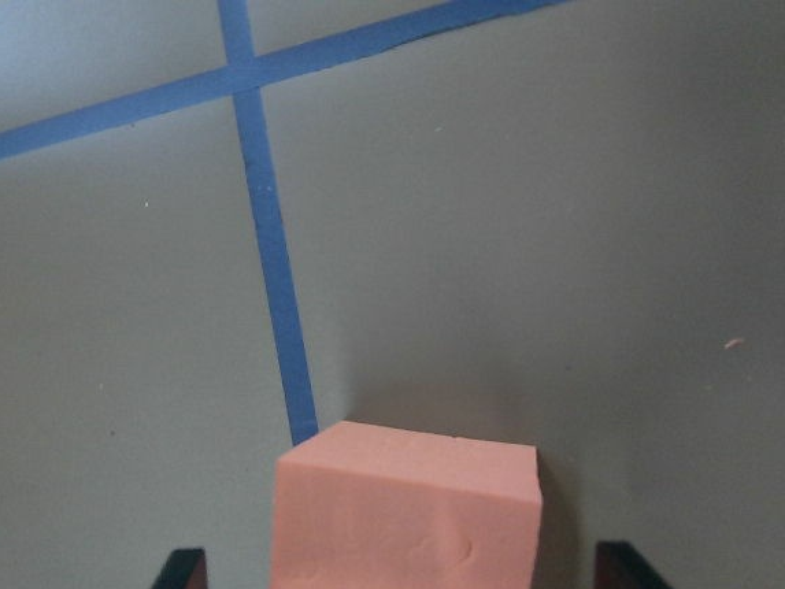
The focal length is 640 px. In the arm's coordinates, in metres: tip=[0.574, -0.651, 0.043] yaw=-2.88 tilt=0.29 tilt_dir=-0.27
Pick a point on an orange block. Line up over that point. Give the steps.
Orange block: at (406, 530)
Going straight down, the gripper lands at: (396, 560)
Offset right in the picture ≈ 0.005 m
Offset up in the picture ≈ 0.012 m
Picture right, in the arm's axes = (cos(yaw), sin(yaw)) = (cos(-2.88), sin(-2.88)) = (-0.966, -0.259)
Picture up, in the arm's axes = (-sin(yaw), cos(yaw)) = (0.259, -0.966)
Move = offset right × picture right + offset up × picture up = 0.005 × (-0.966, -0.259) + 0.012 × (0.259, -0.966) = (-0.002, -0.013) m
Target = tip + move = (0.574, -0.651) + (-0.002, -0.013) = (0.572, -0.664) m
Length of the move = √((-0.002)² + (-0.013)²) = 0.013 m
Lined up before moving (within 0.02 m)? 0.013 < 0.02, so yes
